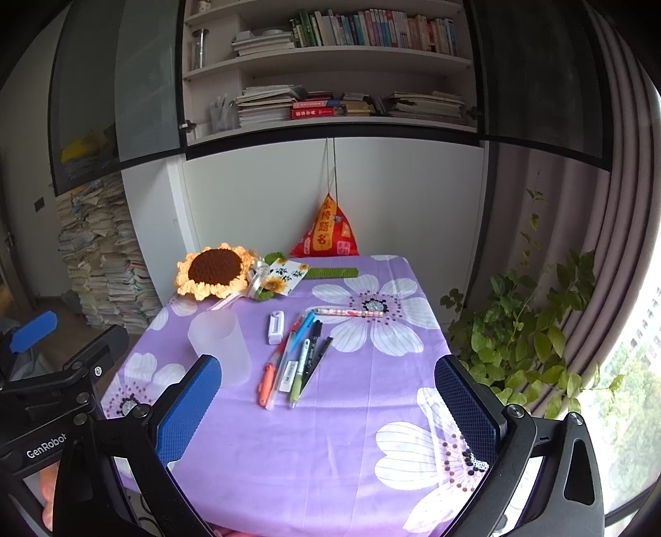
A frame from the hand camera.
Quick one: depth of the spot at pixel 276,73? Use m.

Approx. 0.764 m.

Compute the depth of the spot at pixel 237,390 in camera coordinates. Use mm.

Approx. 331 mm.

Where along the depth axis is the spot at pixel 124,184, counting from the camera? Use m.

Approx. 0.663 m.

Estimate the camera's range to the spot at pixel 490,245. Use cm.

Approx. 84.1 cm.

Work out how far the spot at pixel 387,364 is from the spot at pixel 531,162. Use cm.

Approx. 73.5 cm.

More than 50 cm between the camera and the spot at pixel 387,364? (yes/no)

No.

